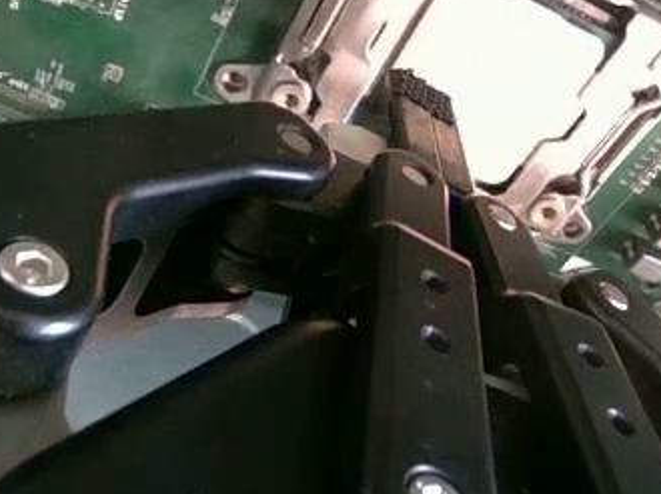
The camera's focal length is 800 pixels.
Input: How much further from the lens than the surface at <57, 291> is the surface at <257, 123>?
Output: 41 millimetres
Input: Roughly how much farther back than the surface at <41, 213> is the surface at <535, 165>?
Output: 103 millimetres
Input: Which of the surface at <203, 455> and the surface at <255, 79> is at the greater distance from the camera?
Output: the surface at <255, 79>
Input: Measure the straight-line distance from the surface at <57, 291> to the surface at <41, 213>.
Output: 11 millimetres
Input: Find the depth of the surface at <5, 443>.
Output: 70 millimetres
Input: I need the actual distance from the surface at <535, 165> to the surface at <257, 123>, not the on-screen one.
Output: 90 millimetres
